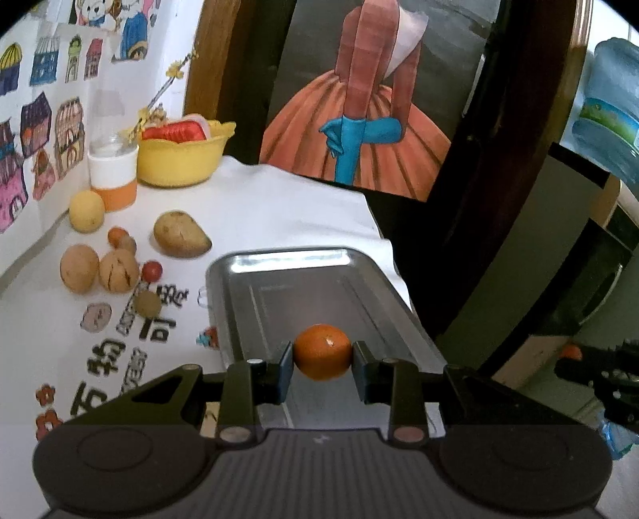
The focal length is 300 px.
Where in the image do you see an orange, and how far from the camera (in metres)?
[323, 351], 0.138 metres

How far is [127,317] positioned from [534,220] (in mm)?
891

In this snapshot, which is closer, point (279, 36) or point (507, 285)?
point (279, 36)

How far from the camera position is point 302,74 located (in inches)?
26.95

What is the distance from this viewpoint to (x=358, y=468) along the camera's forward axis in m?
0.05

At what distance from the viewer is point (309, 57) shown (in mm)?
652

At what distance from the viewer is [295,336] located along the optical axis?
0.28 m

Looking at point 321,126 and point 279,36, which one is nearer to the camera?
point 279,36

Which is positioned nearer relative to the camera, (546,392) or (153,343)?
(153,343)

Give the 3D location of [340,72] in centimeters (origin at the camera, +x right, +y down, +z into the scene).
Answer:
(5.3, -57.7, 69.2)

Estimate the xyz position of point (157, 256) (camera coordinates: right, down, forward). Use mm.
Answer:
(-200, -24, 322)

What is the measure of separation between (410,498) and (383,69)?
92.8cm

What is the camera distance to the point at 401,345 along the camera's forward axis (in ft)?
0.99

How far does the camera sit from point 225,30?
1.400 ft

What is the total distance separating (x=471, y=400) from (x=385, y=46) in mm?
911

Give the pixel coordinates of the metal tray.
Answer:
(279, 255)

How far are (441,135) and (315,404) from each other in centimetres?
92.9

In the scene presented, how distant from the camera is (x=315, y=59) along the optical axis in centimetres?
65.9

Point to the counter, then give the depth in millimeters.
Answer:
(279, 199), 517 millimeters

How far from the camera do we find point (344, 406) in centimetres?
23.5
